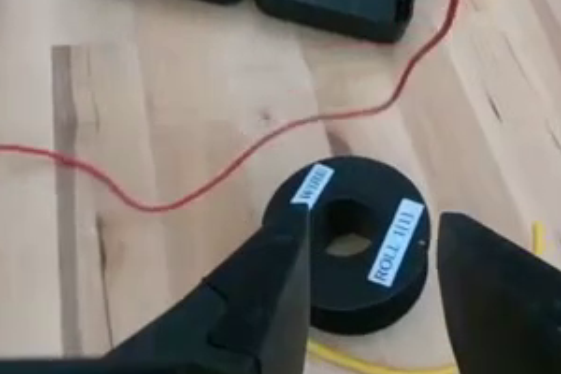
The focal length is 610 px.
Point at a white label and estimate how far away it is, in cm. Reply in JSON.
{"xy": [406, 217], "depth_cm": 24.3}
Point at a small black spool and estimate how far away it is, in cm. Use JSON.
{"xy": [369, 204], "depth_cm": 24.8}
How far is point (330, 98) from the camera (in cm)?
32.8
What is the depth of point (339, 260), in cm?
23.5
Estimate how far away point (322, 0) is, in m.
0.355
